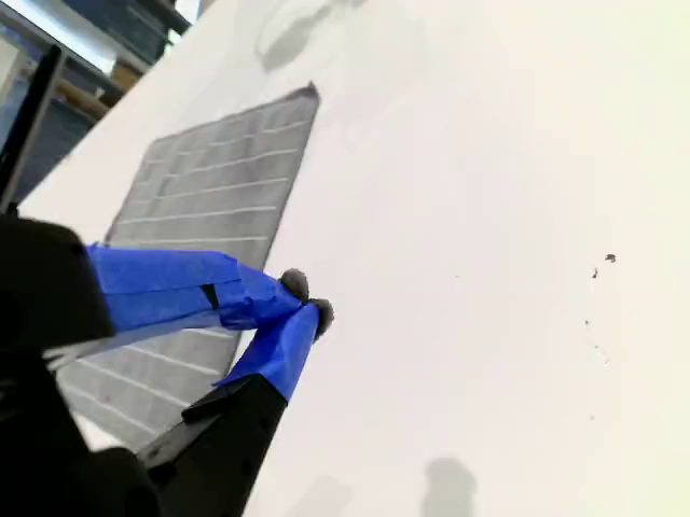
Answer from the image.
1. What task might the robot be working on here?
Possibly handling or folding a cloth
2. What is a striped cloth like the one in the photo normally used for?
Wiping or drying things
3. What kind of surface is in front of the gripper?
It is a plain white surface, like a tabletop, with a few small dark marks on it.
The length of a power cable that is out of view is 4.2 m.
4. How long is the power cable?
The power cable is 4.2 m long.
5. how far away is the towel at (205,190) from the spot at (97,381)
Give it in cm. Number only.
15.6
